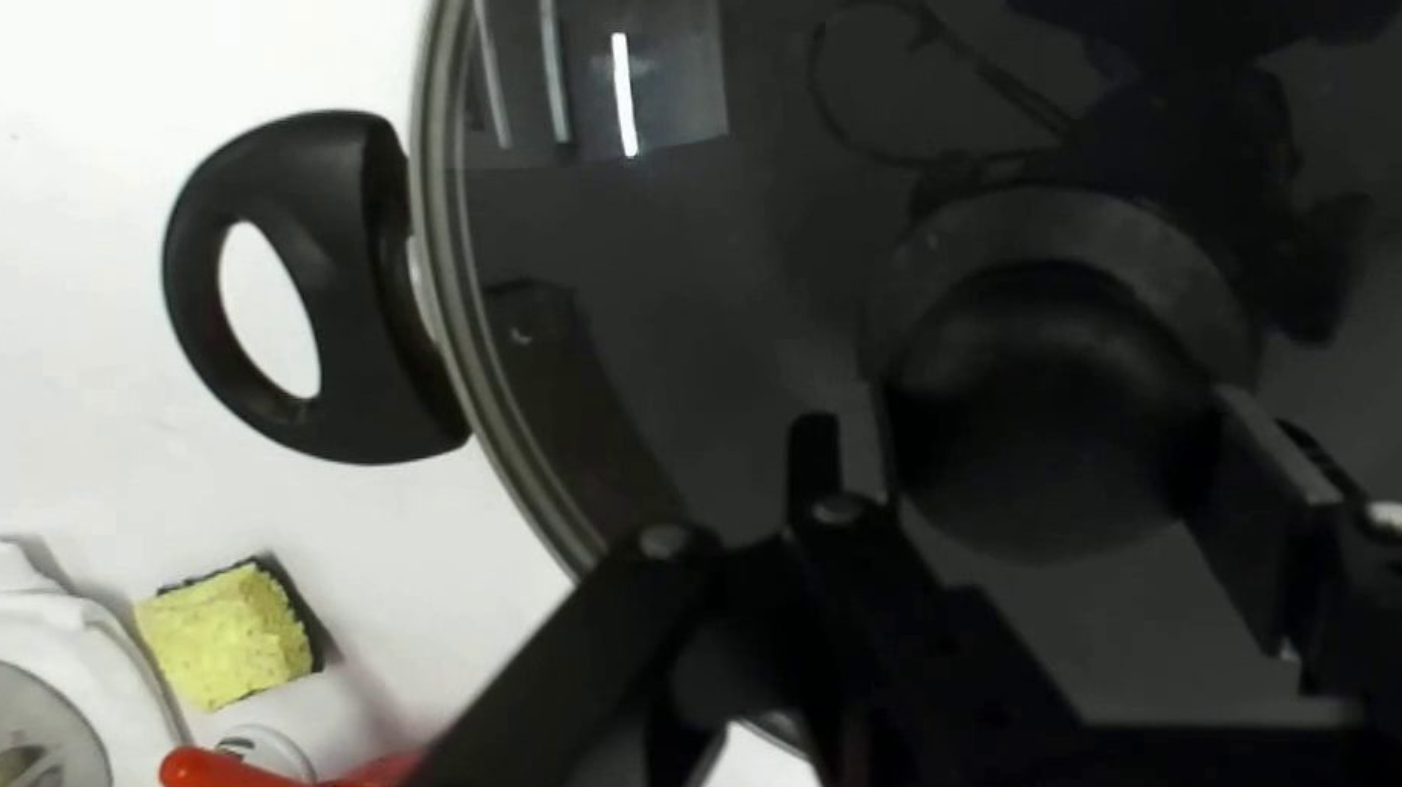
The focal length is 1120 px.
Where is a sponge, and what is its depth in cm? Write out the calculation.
Location: (223, 630)
Opposite edges: (157, 662), (298, 608)
Apparent span = √((298 − 157)² + (662 − 608)²) = 151 px
True span ≈ 6.1 cm
Distance from the camera = focal length × true span / apparent span = 1120 × 6.1 / 151 = 45.2 cm
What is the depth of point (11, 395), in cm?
42.5
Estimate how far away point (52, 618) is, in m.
0.440
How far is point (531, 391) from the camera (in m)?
0.230
